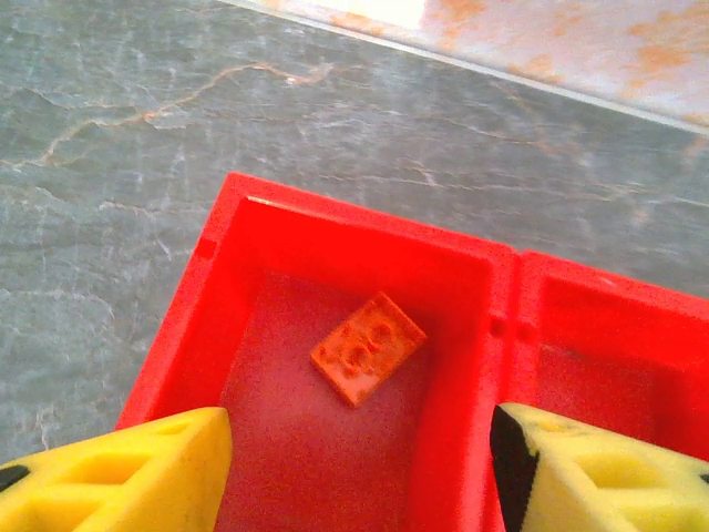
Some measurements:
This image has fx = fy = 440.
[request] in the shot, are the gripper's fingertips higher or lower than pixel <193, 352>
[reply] In the shot, the gripper's fingertips appear lower than pixel <193, 352>.
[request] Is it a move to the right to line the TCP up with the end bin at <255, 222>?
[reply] no
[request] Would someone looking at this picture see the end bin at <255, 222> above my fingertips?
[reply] Yes.
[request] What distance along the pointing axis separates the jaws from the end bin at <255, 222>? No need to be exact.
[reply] The end bin at <255, 222> is 10cm ahead.
